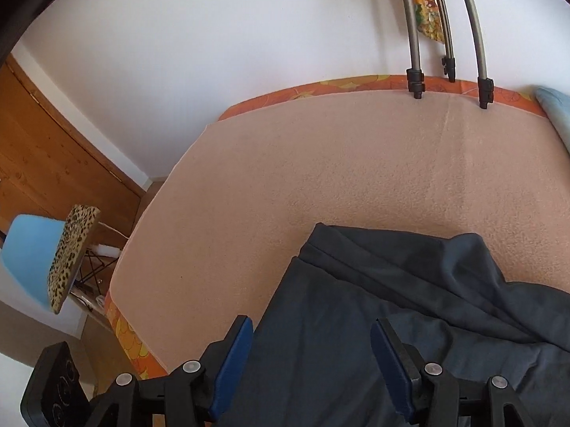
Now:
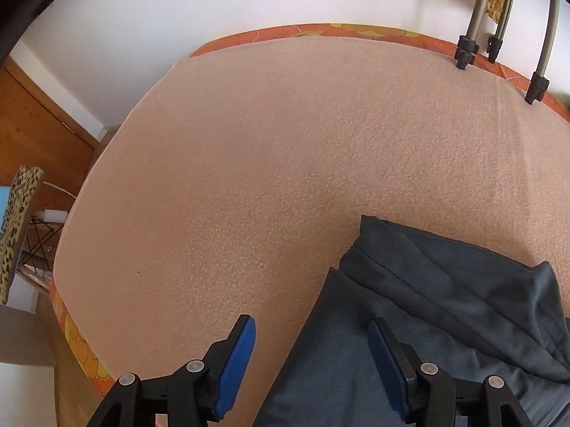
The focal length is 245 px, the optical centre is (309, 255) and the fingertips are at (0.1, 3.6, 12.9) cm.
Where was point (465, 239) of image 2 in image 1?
[391, 228]
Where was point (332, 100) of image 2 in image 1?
[310, 148]
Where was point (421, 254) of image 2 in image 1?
[349, 241]
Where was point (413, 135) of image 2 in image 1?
[363, 163]
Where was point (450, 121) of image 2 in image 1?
[396, 145]
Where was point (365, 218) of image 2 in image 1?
[317, 224]
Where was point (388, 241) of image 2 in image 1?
[327, 236]
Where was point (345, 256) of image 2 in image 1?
[302, 249]
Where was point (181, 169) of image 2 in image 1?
[209, 205]
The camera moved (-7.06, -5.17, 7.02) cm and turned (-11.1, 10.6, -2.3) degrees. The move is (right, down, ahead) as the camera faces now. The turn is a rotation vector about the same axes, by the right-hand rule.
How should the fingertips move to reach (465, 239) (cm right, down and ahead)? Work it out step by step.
In image 1: (391, 228)
Lens distortion: too large to triangulate
Depth ≈ 14.6 cm
Right of the camera ≈ 10.9 cm
Down from the camera ≈ -1.1 cm
Offset = (right, down, depth) - fingertips = (10.9, -1.1, 14.6) - (0.1, 3.6, 12.9) = (10.8, -4.7, 1.7) cm
Between the fingers? no
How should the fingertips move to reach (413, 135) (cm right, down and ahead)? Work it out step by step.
In image 1: (363, 163)
Lens distortion: too large to triangulate
Depth ≈ 18.1 cm
Right of the camera ≈ 9.1 cm
Down from the camera ≈ -10.5 cm
Offset = (right, down, depth) - fingertips = (9.1, -10.5, 18.1) - (0.1, 3.6, 12.9) = (9.0, -14.1, 5.2) cm
Between the fingers? no
